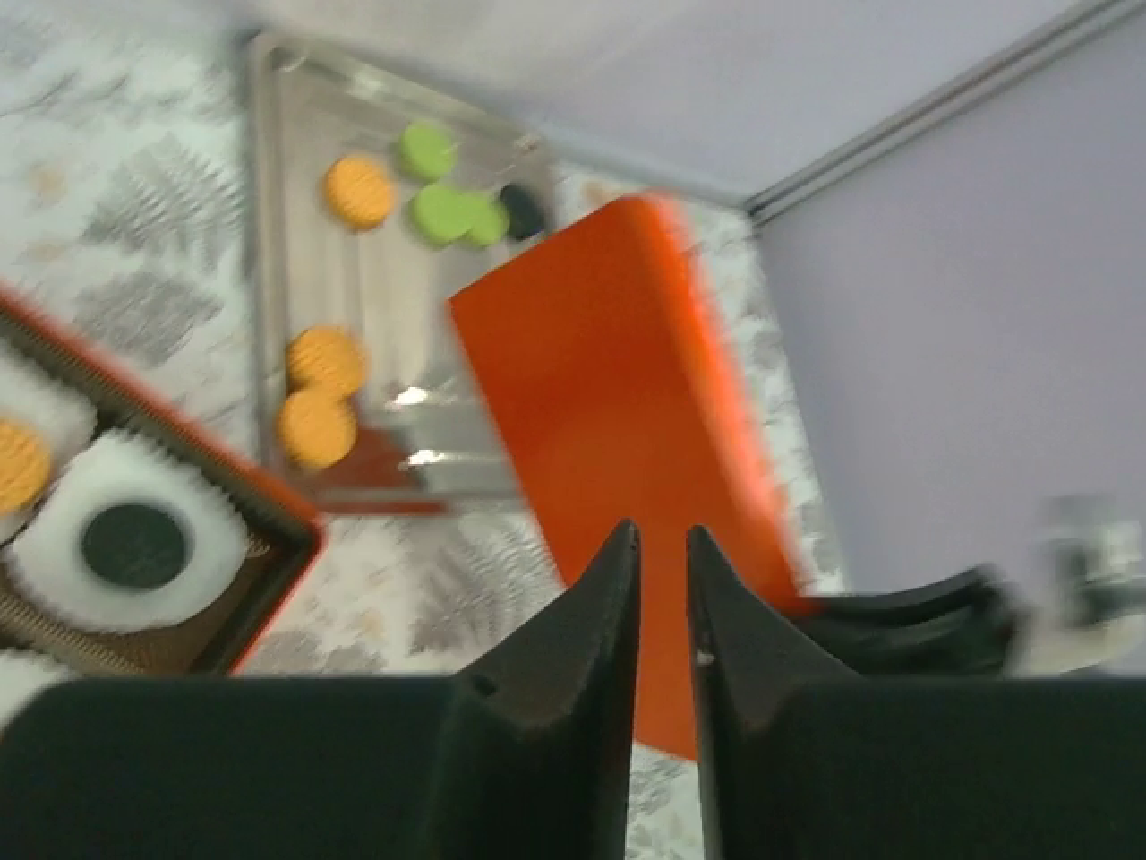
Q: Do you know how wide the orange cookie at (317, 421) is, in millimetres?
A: The orange cookie at (317, 421): about 45 mm.
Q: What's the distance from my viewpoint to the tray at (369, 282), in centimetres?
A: It's about 54.0 cm away.
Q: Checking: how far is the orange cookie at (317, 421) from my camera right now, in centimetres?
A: I'd estimate 46.9 cm.
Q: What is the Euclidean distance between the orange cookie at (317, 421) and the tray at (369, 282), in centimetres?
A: Close to 12.3 cm.
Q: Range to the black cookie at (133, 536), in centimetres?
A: The camera is 38.6 cm from the black cookie at (133, 536).
